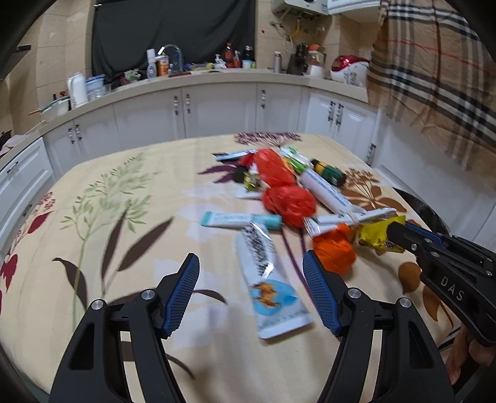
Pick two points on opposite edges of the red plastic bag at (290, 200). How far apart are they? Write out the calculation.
Actual size ≈ 3.7 cm
Edges: (280, 214), (300, 187)
Apparent size = √((300 − 280)² + (214 − 187)²) = 34 px
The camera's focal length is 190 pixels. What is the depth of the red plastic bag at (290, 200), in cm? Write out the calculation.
Depth = focal length × actual size ÷ apparent size = 190 × 3.7 ÷ 34 = 20.7 cm
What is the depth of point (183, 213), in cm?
22.6
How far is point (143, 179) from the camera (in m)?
0.287
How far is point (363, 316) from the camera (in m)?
0.055
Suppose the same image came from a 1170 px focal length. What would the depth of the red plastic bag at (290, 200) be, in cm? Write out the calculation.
Depth = focal length × actual size ÷ apparent size = 1170 × 3.7 ÷ 34 = 127.3 cm
